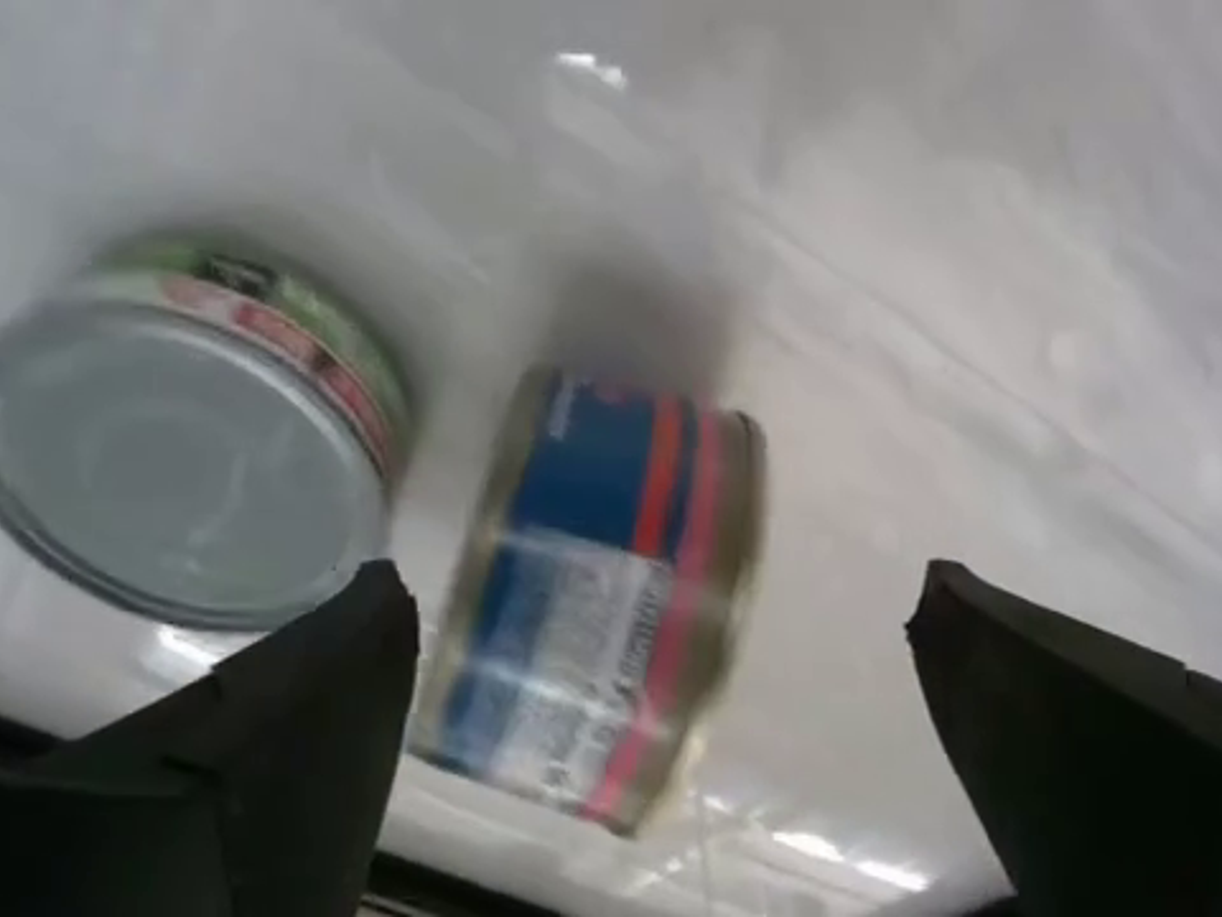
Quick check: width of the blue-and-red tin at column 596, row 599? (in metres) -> 0.037 metres
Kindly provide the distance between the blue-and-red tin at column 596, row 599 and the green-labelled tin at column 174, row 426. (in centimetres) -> 8.7 centimetres
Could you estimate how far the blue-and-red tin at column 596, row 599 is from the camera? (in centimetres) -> 10.7 centimetres
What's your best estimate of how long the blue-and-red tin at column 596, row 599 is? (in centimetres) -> 6.4 centimetres
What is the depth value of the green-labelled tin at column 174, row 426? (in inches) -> 5.7 inches
